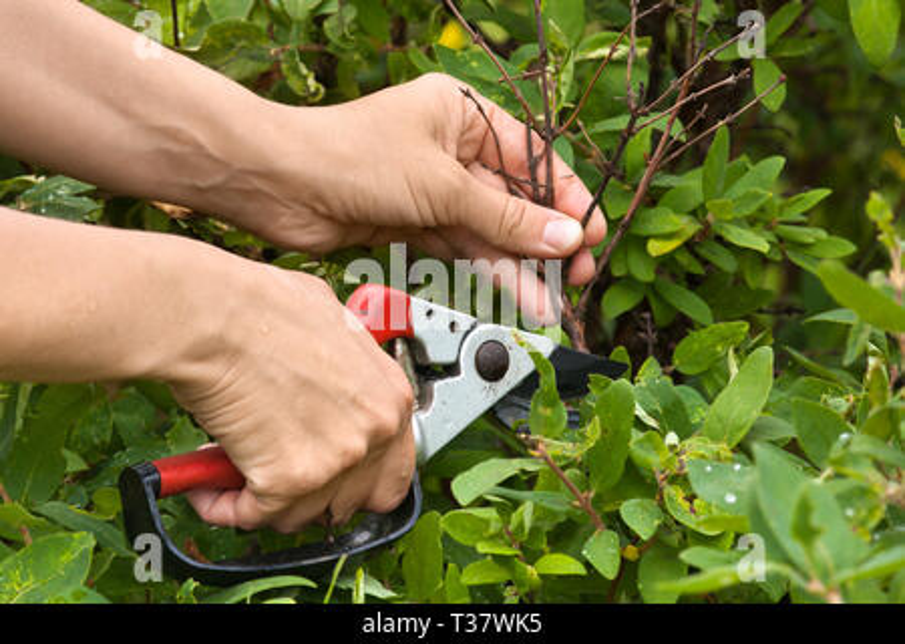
> Quick one: depth of pixel (302, 292)?
~65.7 cm
> how far is it pixel (61, 113) to the red handle at pixel (218, 463)
~17.6 cm
> Could you check if the red handle at pixel (218, 463) is closer to the camera than 140 cm?
Yes
> Report the depth value at pixel (692, 357).
~70.5 cm
